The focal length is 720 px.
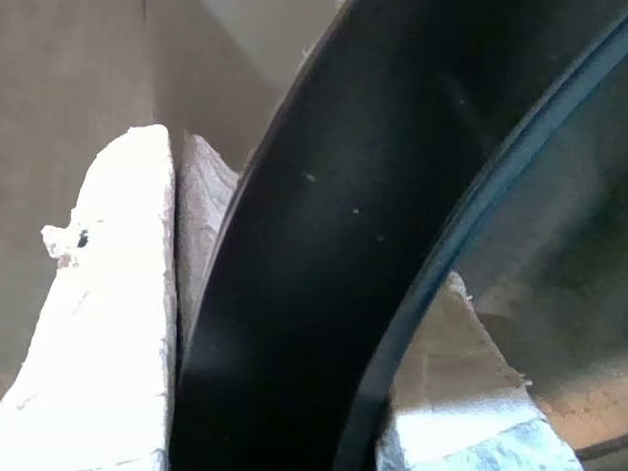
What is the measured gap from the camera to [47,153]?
0.671 meters

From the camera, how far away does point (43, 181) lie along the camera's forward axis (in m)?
0.679

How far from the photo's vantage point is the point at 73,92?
659mm

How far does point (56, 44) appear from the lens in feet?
2.098

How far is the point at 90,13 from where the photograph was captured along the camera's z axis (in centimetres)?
64.0

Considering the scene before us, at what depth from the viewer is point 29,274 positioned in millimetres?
709

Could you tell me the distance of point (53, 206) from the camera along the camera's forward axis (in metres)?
0.688

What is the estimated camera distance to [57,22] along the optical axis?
0.634 meters

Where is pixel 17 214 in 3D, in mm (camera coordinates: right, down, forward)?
(-298, -19, 682)

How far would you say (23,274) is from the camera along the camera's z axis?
706 mm
